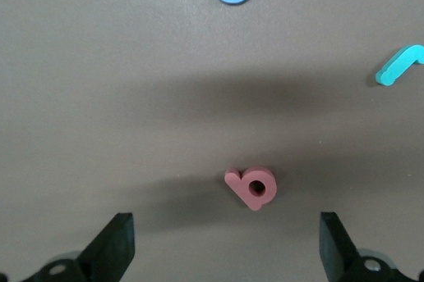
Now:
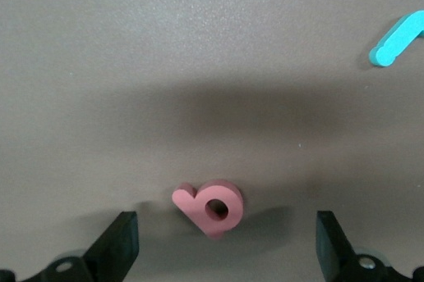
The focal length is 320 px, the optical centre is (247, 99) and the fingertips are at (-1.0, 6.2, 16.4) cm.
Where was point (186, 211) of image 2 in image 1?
[235, 189]
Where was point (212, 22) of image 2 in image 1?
[258, 48]
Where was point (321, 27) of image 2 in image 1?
[340, 54]
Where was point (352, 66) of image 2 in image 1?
[363, 84]
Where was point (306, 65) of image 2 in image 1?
[328, 80]
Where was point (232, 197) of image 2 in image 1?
[269, 179]
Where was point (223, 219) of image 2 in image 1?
[261, 195]
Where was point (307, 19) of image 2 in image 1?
[330, 48]
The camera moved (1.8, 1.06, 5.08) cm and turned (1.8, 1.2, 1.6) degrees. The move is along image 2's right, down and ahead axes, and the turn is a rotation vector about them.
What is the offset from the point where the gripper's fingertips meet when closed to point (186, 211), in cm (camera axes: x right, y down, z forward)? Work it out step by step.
Same point in image 1: (235, 189)
Lens distortion: small
Without the rotation = (235, 189) rotated by (-1.8, -1.2, -1.6) degrees = (231, 200)
Parallax in x = 231 - 186 = 45 px
Pixels from centre = 231 - 247 = -16 px
Depth = (focal length × move right - pixels from centre × move ahead) / parallax = (320 × 1.8 - (-16) × 5.08) / 45 = (576 - (-81.28)) / 45 = 657.28 / 45 = 14.6 cm
Right of the camera = (x - centre x) × depth / focal length = (186 - 247) × 14.6 / 320 = -2.8 cm
Down from the camera = (y - centre y) × depth / focal length = (211 - 99) × 14.6 / 320 = 5.1 cm
Offset = (right, down, depth) - fingertips = (-2.8, 5.1, 14.6) - (-1.0, 6.2, 16.4) = (-1.8, -1.1, -1.8) cm
Between the fingers? maybe
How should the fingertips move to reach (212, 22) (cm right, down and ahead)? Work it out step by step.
Same point in image 1: (258, 48)
Lens distortion: small
Without the rotation = (258, 48) rotated by (-1.8, -1.2, -1.6) degrees = (250, 58)
Parallax in x = 250 - 212 = 38 px
Pixels from centre = 250 - 247 = 3 px
Depth = (focal length × move right - pixels from centre × move ahead) / parallax = (320 × 1.8 - 3 × 5.08) / 38 = (576 - 15.24) / 38 = 560.76 / 38 = 14.8 cm
Right of the camera = (x - centre x) × depth / focal length = (212 - 247) × 14.8 / 320 = -1.6 cm
Down from the camera = (y - centre y) × depth / focal length = (22 - 99) × 14.8 / 320 = -3.6 cm
Offset = (right, down, depth) - fingertips = (-1.6, -3.6, 14.8) - (-1.0, 6.2, 16.4) = (-0.6, -9.8, -1.6) cm
Between the fingers? no
